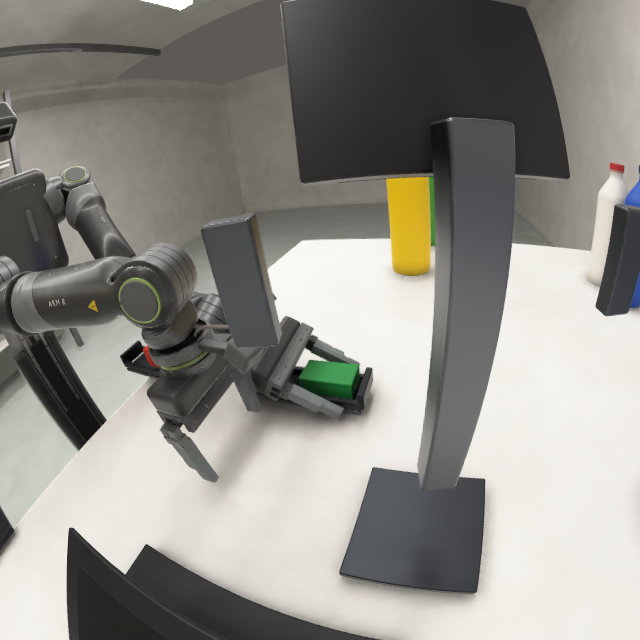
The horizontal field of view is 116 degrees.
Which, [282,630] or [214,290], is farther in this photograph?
[214,290]

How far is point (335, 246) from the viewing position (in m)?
1.084

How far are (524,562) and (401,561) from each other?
13.0cm

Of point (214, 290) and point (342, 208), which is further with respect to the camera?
point (342, 208)

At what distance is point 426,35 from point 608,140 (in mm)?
2982

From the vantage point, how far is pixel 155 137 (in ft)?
14.385

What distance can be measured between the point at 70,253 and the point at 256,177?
460.0 cm

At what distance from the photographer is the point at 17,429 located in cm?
153.8

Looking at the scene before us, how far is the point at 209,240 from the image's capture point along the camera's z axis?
119 millimetres

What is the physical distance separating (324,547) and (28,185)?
85.4 centimetres

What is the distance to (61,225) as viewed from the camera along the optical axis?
3120 mm

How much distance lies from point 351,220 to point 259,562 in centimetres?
516.3

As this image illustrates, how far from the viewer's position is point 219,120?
587.2 centimetres

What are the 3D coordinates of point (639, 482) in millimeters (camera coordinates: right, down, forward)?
(397, 202, 208)

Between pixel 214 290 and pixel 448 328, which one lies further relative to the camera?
pixel 214 290

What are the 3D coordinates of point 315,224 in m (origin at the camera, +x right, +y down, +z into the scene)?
(-0.075, -1.586, 5.088)

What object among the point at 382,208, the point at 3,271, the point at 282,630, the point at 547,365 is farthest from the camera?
the point at 382,208

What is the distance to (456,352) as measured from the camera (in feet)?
0.422

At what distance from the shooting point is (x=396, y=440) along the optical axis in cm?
37.3

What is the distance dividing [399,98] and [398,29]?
42 millimetres

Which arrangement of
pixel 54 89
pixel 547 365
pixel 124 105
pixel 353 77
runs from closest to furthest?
pixel 353 77 < pixel 547 365 < pixel 54 89 < pixel 124 105

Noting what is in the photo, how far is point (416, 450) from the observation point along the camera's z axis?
354 mm

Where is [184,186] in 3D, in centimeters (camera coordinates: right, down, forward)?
(-258.9, -255.1, 529.3)
